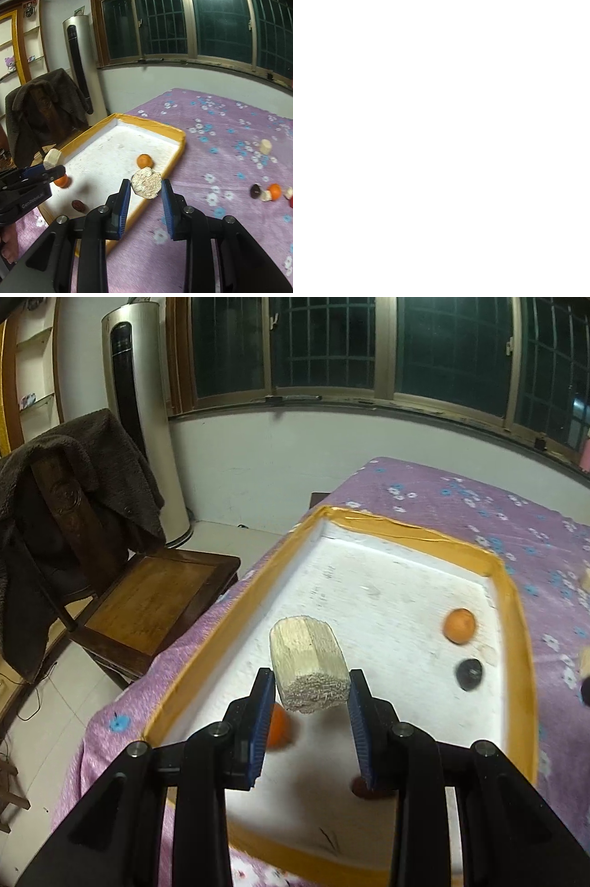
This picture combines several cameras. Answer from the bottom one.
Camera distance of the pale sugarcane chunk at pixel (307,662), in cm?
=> 9.6 centimeters
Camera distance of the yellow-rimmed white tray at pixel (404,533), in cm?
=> 28.9 centimeters
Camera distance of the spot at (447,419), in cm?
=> 91.3 centimeters
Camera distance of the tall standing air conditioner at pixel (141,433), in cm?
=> 119.5 centimeters
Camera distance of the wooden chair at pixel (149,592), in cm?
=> 70.3 centimeters
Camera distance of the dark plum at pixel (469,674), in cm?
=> 17.4 centimeters
